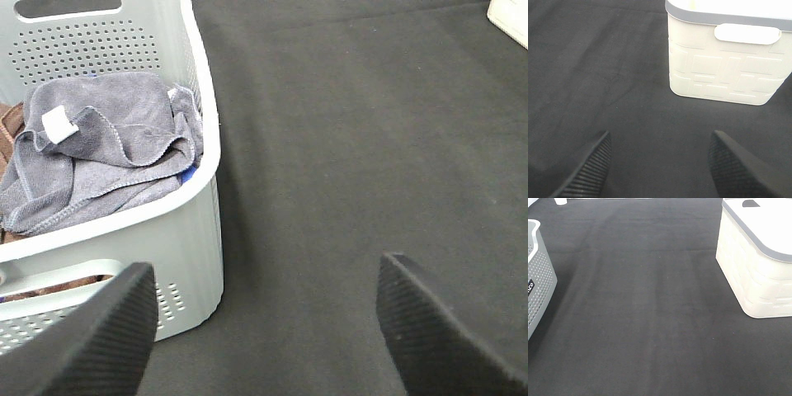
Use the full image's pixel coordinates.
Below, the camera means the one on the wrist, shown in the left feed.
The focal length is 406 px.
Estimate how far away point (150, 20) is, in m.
0.49
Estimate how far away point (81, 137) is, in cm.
38.6
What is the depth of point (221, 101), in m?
0.57
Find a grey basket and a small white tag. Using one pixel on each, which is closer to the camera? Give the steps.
Grey basket: pixel (198, 223), depth ≈ 25.2 cm
Small white tag: pixel (59, 122), depth ≈ 37.0 cm
Comparison: 25.2 < 37.0
Answer: grey basket
